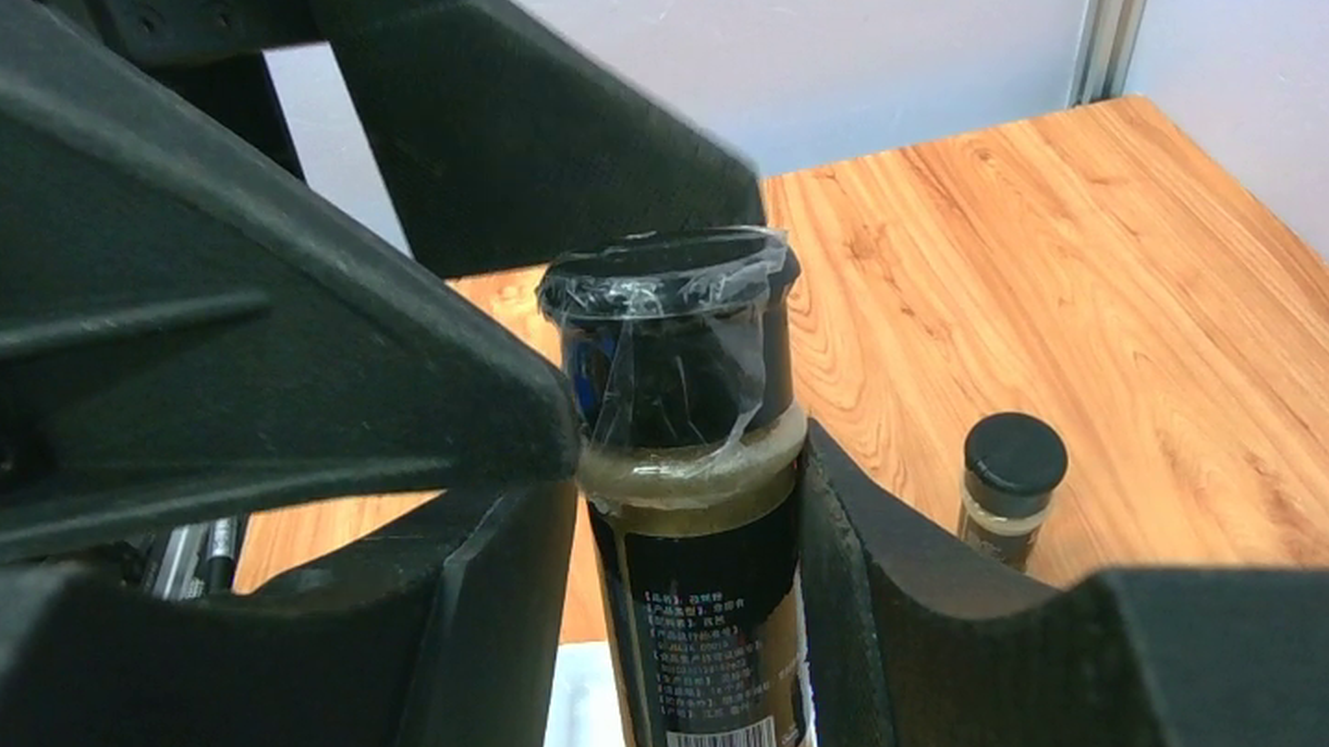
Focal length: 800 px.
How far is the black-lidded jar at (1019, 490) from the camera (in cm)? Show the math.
Physical size ≈ 3.5 cm
Edges: (966, 467), (1049, 503)
Size in the image = √((1049 − 966)² + (503 − 467)²) = 90 px
Distance from the camera = focal length × physical size / size in the image = 800 × 3.5 / 90 = 31.1 cm
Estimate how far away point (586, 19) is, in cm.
58.0
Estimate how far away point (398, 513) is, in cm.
47.8
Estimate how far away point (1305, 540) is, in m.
0.39
